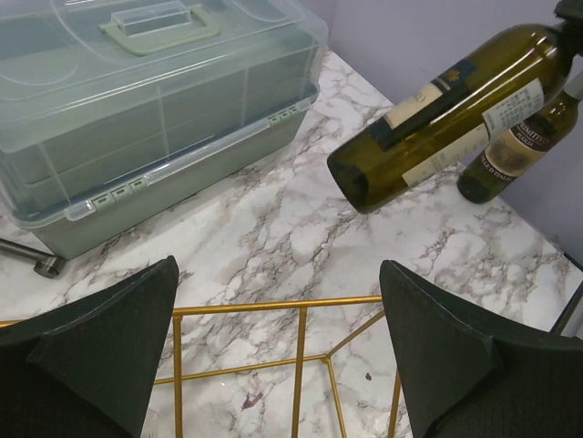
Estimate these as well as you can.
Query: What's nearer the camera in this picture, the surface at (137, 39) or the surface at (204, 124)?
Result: the surface at (137, 39)
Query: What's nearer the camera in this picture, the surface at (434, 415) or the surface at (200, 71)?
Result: the surface at (434, 415)
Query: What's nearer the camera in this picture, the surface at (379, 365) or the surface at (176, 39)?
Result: the surface at (176, 39)
